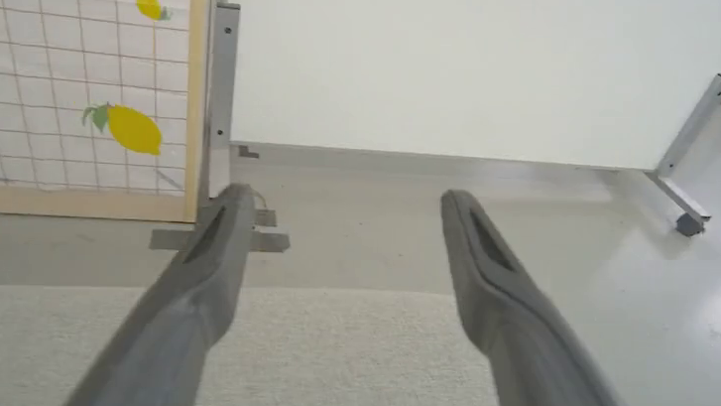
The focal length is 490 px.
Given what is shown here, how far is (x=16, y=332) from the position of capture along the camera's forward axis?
31.3 centimetres

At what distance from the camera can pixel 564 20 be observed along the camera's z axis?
973mm

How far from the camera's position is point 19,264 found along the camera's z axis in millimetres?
769

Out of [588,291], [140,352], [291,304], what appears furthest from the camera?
[588,291]

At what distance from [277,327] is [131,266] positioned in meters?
0.55

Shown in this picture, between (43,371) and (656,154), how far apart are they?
136.1cm

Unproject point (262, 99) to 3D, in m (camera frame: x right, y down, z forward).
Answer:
(-0.197, -0.208, 0.965)

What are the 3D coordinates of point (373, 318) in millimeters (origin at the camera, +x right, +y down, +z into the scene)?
(10, 90, 402)

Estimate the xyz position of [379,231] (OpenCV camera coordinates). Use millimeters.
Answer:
(38, 57, 1011)

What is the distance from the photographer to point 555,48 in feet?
3.31

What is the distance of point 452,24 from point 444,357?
2.372 feet

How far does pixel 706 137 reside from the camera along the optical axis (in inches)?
65.41

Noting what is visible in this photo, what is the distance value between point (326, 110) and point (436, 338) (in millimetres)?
685

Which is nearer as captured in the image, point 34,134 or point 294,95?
point 34,134

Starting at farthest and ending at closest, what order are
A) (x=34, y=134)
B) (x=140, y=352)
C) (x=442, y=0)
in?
1. (x=442, y=0)
2. (x=34, y=134)
3. (x=140, y=352)

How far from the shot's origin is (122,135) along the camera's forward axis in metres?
0.76

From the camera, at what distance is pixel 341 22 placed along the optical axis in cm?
88.9

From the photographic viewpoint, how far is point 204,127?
826 mm

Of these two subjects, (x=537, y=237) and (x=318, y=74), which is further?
(x=537, y=237)

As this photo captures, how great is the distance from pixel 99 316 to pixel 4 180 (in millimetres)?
605

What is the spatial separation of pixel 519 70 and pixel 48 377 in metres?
0.98

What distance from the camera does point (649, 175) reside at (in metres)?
1.29
